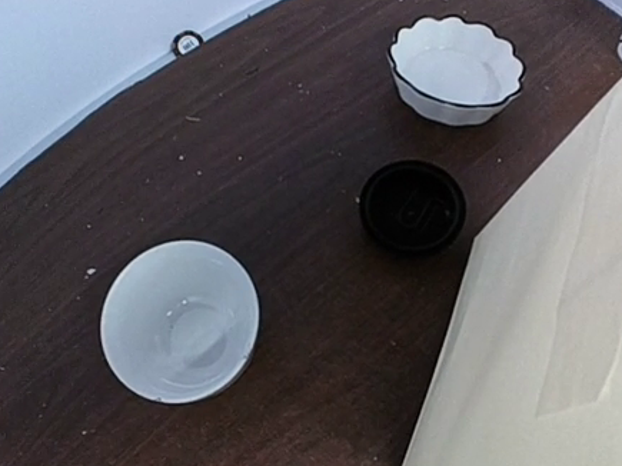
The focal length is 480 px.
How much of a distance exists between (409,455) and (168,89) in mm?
438

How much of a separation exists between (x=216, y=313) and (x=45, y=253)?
0.202 metres

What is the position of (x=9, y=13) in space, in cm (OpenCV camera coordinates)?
(-30.1, -21.6, 38.3)

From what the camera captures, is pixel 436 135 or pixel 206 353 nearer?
pixel 206 353

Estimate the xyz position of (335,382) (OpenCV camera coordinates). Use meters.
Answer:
(0.017, 0.113, 0.354)

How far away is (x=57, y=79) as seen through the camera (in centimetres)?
47.5

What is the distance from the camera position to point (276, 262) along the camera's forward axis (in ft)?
1.323

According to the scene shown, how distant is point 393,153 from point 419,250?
11.2cm

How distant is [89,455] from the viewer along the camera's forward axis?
33.7 cm

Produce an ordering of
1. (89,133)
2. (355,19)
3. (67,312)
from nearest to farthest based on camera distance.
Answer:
1. (67,312)
2. (89,133)
3. (355,19)

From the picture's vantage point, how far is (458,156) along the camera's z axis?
1.452ft

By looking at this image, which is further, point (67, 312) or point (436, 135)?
point (436, 135)

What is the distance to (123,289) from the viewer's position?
337 mm

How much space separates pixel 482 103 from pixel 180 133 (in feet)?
1.011

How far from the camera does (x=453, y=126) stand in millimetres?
459

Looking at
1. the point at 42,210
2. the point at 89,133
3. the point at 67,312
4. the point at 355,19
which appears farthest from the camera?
the point at 355,19

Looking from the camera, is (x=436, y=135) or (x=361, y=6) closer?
(x=436, y=135)

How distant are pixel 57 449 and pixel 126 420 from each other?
7.2 cm

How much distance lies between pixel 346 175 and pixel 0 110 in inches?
15.04

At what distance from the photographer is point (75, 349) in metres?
0.379

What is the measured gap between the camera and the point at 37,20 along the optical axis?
0.411 metres

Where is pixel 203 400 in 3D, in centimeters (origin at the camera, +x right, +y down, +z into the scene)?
(-8.6, 12.8, 35.3)

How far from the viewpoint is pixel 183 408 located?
13.86 inches
